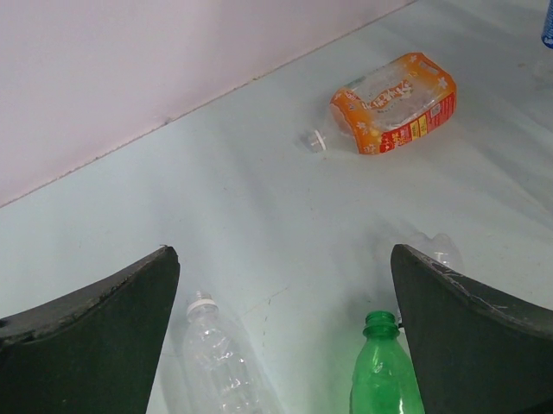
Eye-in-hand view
Report the depth value at the surface at column 185, row 291. No need to be exact. Tell me briefly. Answer: The camera is 44 cm from the surface at column 185, row 291.
How far is the surface at column 219, row 350 from where the picture was taken? No need to be exact. Tell me briefly. Answer: Looks like 37 cm.
Let me know the depth of the surface at column 261, row 140. No need to be exact. Tell me briefly. Answer: Its depth is about 57 cm.
checking depth order, the surface at column 473, row 104 or the surface at column 467, row 228 nearer the camera? Tell me briefly. Answer: The surface at column 467, row 228 is the nearer one.
How far is the surface at column 473, row 104 to the surface at column 467, row 228? No need to be exact. Tell me briefly. Answer: roughly 21 cm
Taking depth into account, what's the distance between the surface at column 400, row 346 and the surface at column 261, row 140? No need to be exact. Tell me briefly. Answer: Roughly 36 cm in a straight line.
Work out how far the surface at column 520, row 281 is from the camera's viewpoint. No need to be exact. Tell me briefly. Answer: The depth is 35 cm.
